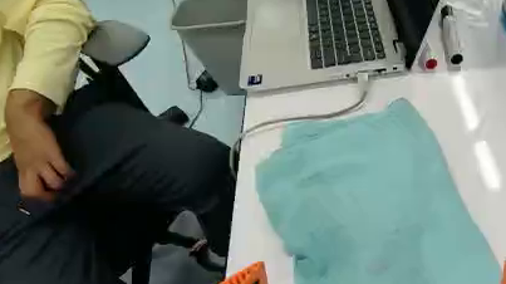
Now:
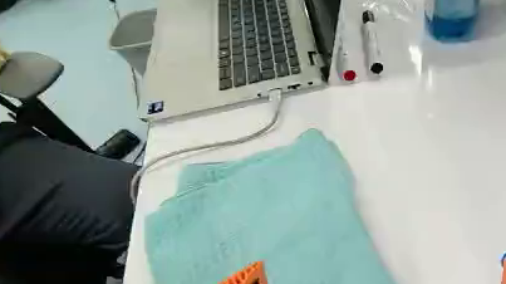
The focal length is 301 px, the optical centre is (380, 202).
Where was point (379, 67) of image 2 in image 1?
[459, 58]
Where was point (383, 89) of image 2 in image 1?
[463, 79]
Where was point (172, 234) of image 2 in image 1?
[279, 189]
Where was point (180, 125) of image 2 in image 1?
[275, 97]
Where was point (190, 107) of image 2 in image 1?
[284, 82]
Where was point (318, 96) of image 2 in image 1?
[401, 81]
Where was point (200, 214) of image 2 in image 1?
[304, 174]
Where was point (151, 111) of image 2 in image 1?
[250, 83]
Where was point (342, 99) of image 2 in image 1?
[424, 85]
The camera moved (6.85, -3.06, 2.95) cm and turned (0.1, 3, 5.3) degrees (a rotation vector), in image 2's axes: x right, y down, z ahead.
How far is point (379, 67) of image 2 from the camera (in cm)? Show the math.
Match in image 1: (459, 58)
Lens distortion: small
With the camera's turn undone = (459, 58) rotated by (-0.1, -3, -5.3) degrees = (429, 54)
Disparity in x = 429 − 379 = 50 px
Pixels from centre = 429 − 380 = 49 px
Depth = (focal length × move right − pixels from centre × move ahead) ÷ disparity = (301 × 6.85 − 49 × 2.95) ÷ 50 = (2061.85 − 144.55) ÷ 50 = 1917.3 ÷ 50 = 38.3 cm
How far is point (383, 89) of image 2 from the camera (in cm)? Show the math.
Match in image 1: (463, 79)
Lens distortion: small
With the camera's turn undone = (463, 79) rotated by (-0.1, -3, -5.3) degrees = (435, 75)
Disparity in x = 435 − 383 = 52 px
Pixels from centre = 435 − 380 = 55 px
Depth = (focal length × move right − pixels from centre × move ahead) ÷ disparity = (301 × 6.85 − 55 × 2.95) ÷ 52 = (2061.85 − 162.25) ÷ 52 = 1899.6 ÷ 52 = 36.5 cm
